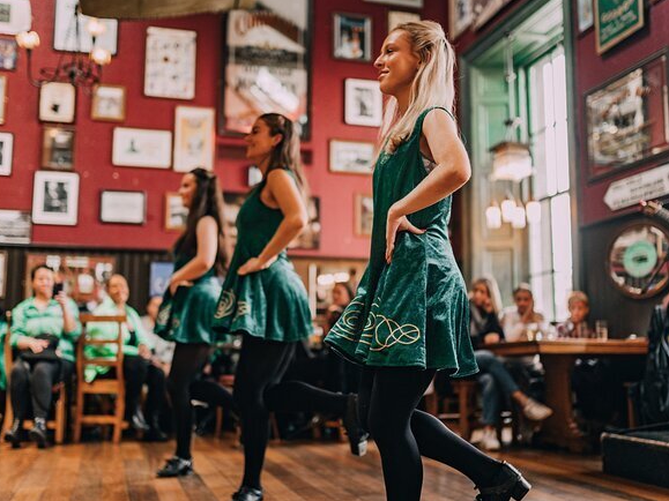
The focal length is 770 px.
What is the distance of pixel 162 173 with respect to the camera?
7.64 meters

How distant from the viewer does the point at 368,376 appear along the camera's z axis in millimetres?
1765

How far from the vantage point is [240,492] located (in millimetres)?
2554

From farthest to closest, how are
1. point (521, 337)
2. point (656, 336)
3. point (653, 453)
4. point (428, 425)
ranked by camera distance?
point (521, 337), point (656, 336), point (653, 453), point (428, 425)

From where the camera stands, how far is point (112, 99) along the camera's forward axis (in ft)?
25.0

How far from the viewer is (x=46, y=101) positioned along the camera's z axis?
24.4 ft

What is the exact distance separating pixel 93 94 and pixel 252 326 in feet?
18.9

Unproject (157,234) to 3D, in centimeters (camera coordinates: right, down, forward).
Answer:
(-172, -15, 753)

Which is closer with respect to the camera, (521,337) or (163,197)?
(521,337)

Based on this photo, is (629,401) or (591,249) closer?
(629,401)

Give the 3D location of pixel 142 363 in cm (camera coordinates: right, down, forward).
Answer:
(-140, 82, 563)

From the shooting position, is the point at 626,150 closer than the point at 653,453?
No

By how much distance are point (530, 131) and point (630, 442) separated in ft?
16.4

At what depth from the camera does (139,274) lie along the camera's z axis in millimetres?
7381

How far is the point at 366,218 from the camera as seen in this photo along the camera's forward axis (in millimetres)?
7966

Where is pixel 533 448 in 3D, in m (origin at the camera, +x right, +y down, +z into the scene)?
(1.26, 1.25, 4.88)

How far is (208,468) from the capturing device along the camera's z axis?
3.82 metres

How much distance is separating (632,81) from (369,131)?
10.4 feet

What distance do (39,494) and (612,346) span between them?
128 inches

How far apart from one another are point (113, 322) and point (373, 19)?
4.52 metres

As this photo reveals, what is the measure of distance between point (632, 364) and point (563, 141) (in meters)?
3.01

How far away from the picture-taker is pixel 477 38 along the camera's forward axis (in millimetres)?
7863

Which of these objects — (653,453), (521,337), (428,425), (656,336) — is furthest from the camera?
(521,337)
